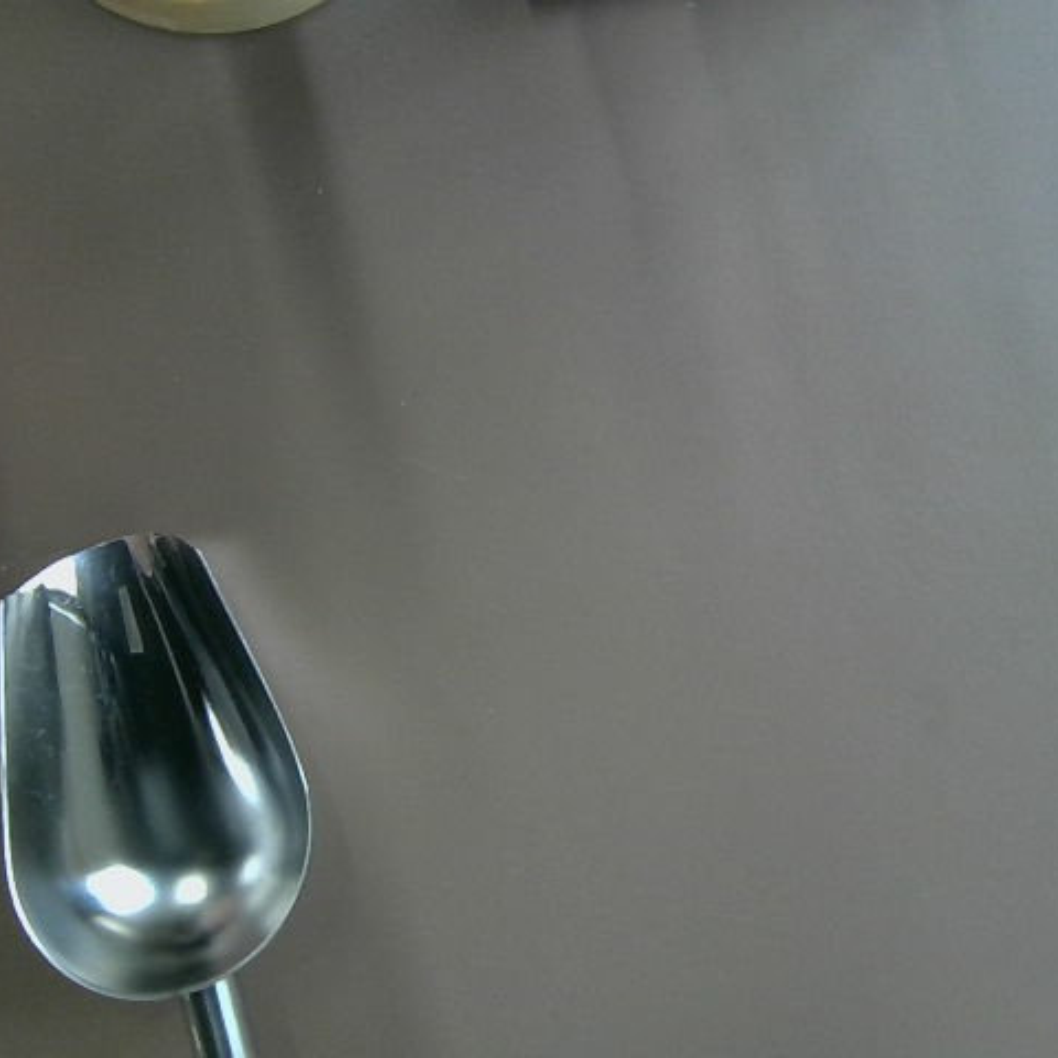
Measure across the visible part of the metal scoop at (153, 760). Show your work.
True size ≈ 14.8 cm
Edges: (150, 536), (158, 996)
Size in pixels = √((158 − 150)² + (996 − 536)²) = 460 px
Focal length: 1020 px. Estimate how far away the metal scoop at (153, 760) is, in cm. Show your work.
Depth = focal length × true size / size in pixels = 1020 × 14.8 / 460 = 32.8 cm
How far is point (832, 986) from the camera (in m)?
0.369
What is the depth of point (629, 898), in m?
0.365
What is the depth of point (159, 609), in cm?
34.2
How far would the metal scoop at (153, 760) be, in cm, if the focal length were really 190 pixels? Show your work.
Depth = focal length × true size / size in pixels = 190 × 14.8 / 460 = 6.1 cm
